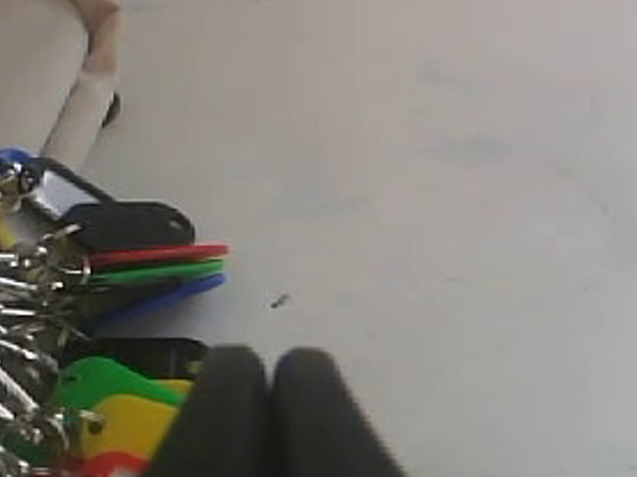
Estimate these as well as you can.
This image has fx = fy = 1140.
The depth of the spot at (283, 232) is 15.2 in.
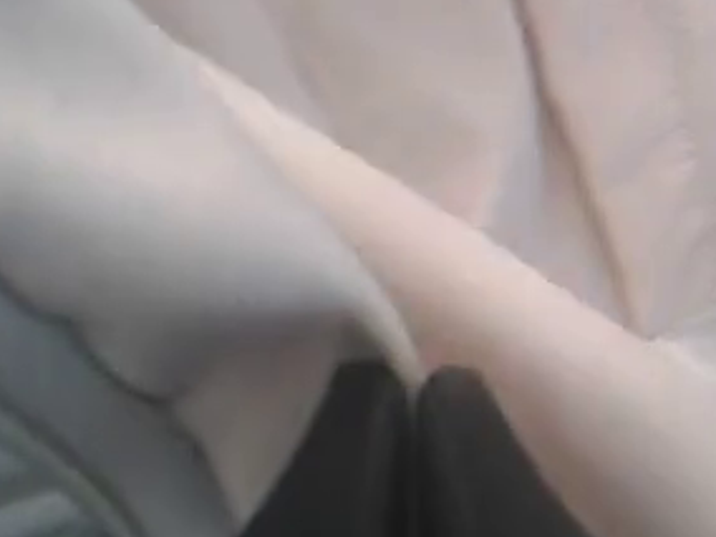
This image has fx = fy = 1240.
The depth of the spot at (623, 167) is 12.8 in.
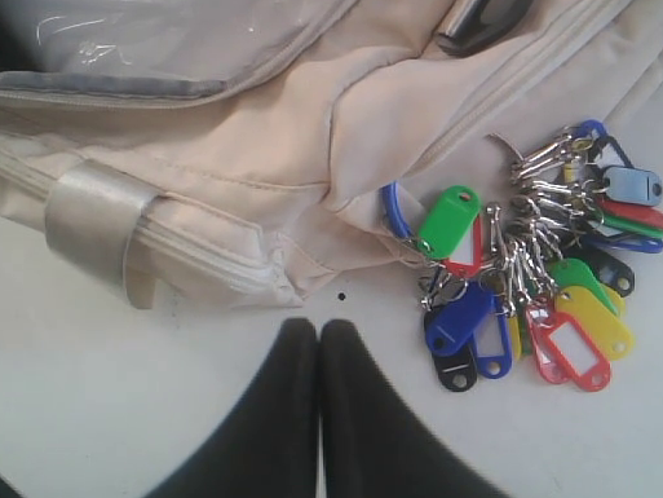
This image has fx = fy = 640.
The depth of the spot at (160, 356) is 14.7 in.
